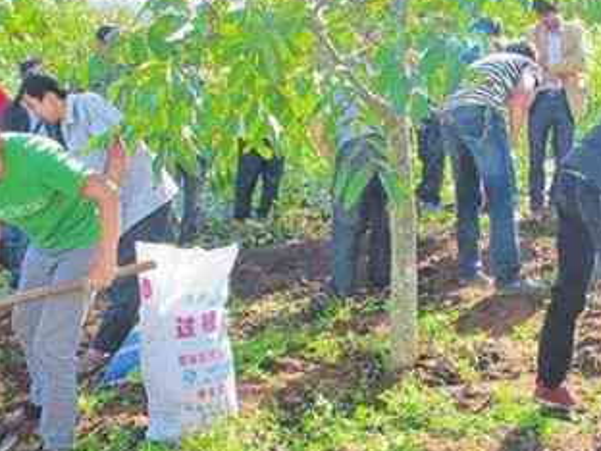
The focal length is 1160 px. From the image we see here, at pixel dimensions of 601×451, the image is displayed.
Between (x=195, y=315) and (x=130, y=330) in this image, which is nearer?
(x=195, y=315)

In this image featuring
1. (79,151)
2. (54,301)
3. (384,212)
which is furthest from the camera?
(384,212)

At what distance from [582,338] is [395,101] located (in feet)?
8.50

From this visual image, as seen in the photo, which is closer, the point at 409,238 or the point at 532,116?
the point at 409,238

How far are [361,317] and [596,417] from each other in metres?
1.82

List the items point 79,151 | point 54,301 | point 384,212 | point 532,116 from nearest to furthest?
point 54,301, point 79,151, point 384,212, point 532,116

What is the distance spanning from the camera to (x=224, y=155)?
178 inches

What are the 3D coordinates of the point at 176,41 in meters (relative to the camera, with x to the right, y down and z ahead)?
(-0.43, -0.63, 4.04)

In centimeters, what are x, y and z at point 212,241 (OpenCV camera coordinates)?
(-66, 13, 874)

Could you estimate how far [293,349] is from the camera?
5.81m

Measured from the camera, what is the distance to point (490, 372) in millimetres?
5248

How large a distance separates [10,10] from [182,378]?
160 cm

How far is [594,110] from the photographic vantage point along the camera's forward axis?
12426mm

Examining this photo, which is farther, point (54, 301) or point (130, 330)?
point (130, 330)

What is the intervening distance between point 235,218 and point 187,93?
5.34 meters

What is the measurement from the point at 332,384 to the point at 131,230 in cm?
131

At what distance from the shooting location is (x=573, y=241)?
4.51 meters

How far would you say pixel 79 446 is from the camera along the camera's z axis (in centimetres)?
469

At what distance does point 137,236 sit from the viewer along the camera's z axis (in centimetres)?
581

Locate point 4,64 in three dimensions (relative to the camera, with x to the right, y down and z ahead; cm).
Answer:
(-360, -195, 1441)

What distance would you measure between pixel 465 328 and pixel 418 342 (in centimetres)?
44

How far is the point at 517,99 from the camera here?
633 cm

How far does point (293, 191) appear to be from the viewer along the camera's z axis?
1037 cm
